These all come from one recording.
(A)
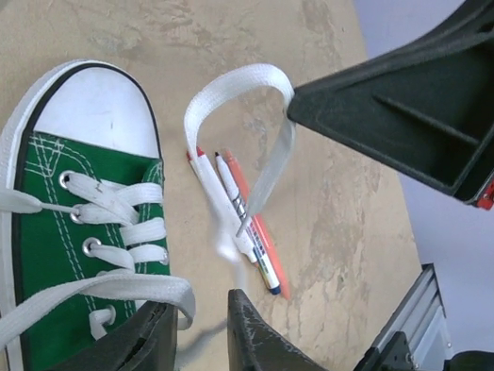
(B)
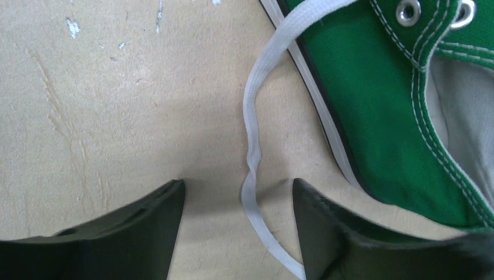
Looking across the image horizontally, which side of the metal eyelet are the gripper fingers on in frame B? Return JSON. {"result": "left"}
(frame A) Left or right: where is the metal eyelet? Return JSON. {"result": "left"}
